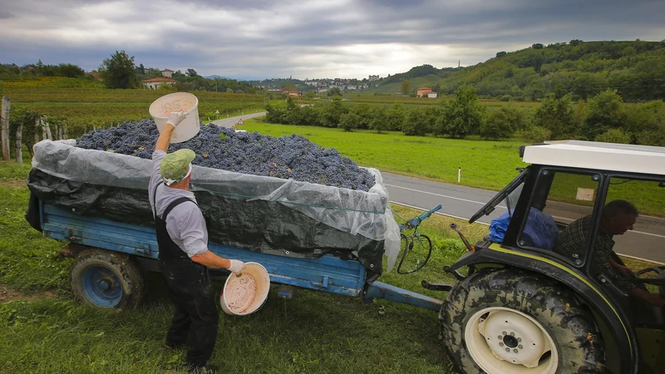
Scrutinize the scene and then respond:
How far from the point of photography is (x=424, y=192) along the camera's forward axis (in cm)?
1496

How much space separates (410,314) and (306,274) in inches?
60.4

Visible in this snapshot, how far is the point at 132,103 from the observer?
50.1 m

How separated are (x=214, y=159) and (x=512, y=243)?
9.44 ft

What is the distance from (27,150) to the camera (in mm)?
16766

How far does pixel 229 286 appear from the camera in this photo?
332cm

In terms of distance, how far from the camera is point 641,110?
37250 millimetres

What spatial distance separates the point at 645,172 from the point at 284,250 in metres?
2.72

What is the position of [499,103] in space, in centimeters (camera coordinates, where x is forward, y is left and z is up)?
(7612, -3340, 1666)

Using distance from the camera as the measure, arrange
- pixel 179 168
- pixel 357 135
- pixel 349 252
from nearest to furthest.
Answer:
pixel 179 168, pixel 349 252, pixel 357 135

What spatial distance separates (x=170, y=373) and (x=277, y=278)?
1.10 m

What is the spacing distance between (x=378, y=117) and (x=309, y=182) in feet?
156

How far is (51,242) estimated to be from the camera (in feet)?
17.0

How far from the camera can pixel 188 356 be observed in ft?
10.2

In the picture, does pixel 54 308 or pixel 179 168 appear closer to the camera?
pixel 179 168

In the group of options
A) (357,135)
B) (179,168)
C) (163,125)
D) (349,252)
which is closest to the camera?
(179,168)

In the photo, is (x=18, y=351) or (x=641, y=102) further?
(x=641, y=102)

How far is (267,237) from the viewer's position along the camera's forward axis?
3.33 m

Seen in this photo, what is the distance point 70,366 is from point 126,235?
3.92 ft

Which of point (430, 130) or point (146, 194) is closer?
point (146, 194)

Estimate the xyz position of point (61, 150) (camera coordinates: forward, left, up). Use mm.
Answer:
(3646, 2585, 353)

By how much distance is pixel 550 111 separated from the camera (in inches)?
1645

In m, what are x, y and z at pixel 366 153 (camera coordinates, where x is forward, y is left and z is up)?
(25.72, -2.27, 2.27)
